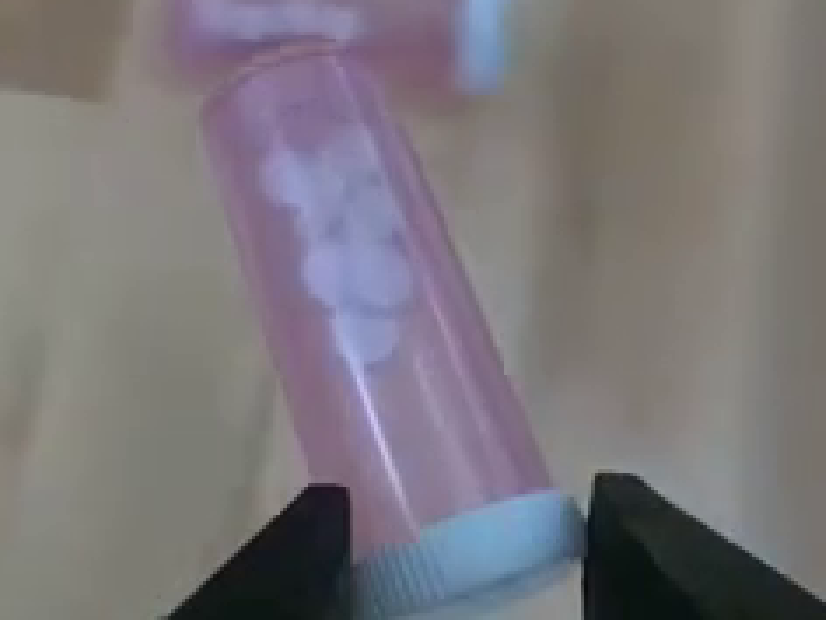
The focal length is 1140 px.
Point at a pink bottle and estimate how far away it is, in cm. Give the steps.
Location: (411, 418)
Edges: (275, 360), (471, 293)
Apparent size = sqrt((471 - 275)**2 + (360 - 293)**2) = 207 px
True size ~ 2.3 cm
Distance from the camera = focal length * true size / apparent size = 1140 * 2.3 / 207 = 12.7 cm
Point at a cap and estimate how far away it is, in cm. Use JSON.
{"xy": [481, 19], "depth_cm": 21.2}
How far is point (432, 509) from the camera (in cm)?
11.1
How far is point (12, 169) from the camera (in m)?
0.221
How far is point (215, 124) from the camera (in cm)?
13.6
